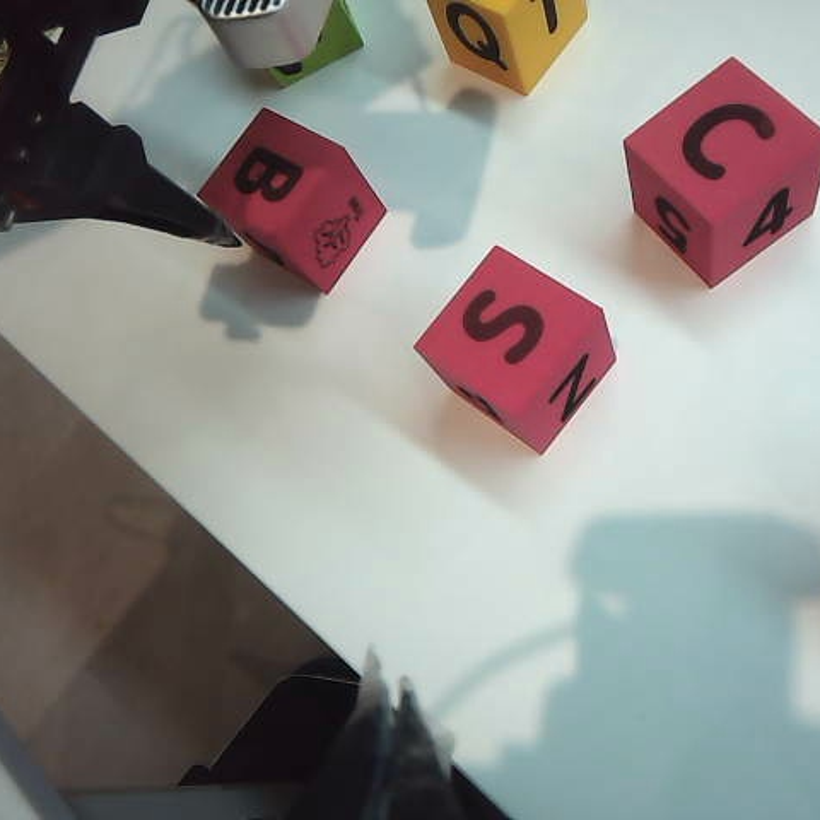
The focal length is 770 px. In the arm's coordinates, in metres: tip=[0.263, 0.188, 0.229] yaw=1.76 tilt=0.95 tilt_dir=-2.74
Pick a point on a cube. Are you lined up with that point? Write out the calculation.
Cube: at (289, 188)
Spot straight below the gripper: (599, 715)
Offset right in the image ≈ -0.116 m
Offset up in the image ≈ 0.204 m
Image right, in the arm's axes = (cos(yaw), sin(yaw)) = (cos(1.76), sin(1.76)) = (-0.188, 0.982)
Image up, in the arm's axes = (-sin(yaw), cos(yaw)) = (-0.982, -0.188)
Move = offset right × image right + offset up × image up = -0.116 × (-0.188, 0.982) + 0.204 × (-0.982, -0.188) = (-0.179, -0.152) m
New position = tip + move = (0.263, 0.188) + (-0.179, -0.152) = (0.084, 0.036) m
Length of the move = √((-0.179)² + (-0.152)²) = 0.235 m
Lined up (within 0.02 m)? 0.235 ≥ 0.02, so no
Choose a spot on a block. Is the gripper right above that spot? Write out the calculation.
Block: at (725, 166)
Spot straight below the gripper: (599, 715)
Offset right in the image ≈ 0.058 m
Offset up in the image ≈ 0.182 m
Image right, in the arm's axes = (cos(yaw), sin(yaw)) = (cos(1.76), sin(1.76)) = (-0.188, 0.982)
Image up, in the arm's axes = (-sin(yaw), cos(yaw)) = (-0.982, -0.188)
Move = offset right × image right + offset up × image up = 0.058 × (-0.188, 0.982) + 0.182 × (-0.982, -0.188) = (-0.190, 0.023) m
New position = tip + move = (0.263, 0.188) + (-0.190, 0.023) = (0.073, 0.211) m
Length of the move = √((-0.190)² + 0.023²) = 0.191 m
Lined up (within 0.02 m)? 0.191 ≥ 0.02, so no
